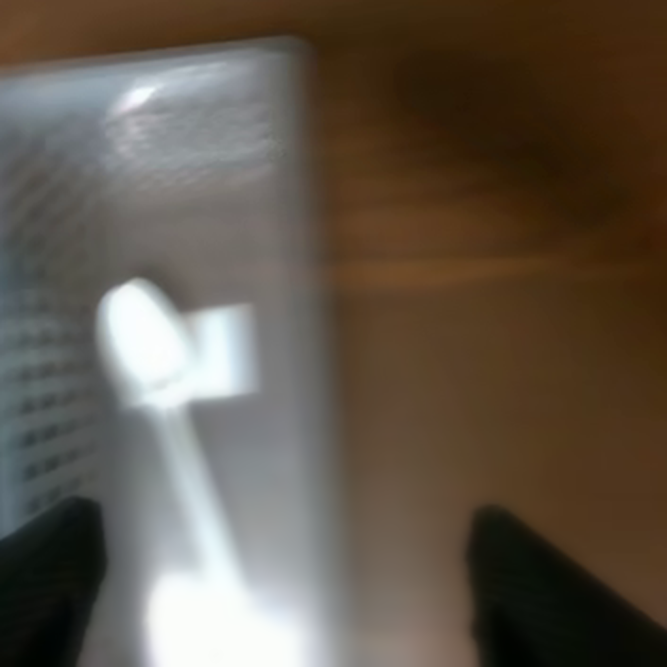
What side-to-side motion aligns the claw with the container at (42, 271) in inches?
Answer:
Should be 4.3 in to the left.
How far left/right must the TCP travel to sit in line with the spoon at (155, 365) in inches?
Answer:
Best guess: 2.5 in to the left.
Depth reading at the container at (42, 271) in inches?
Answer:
It's roughly 10.8 in from the lens.
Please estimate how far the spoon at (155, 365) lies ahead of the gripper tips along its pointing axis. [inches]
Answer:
7.5 in in the pointing direction.
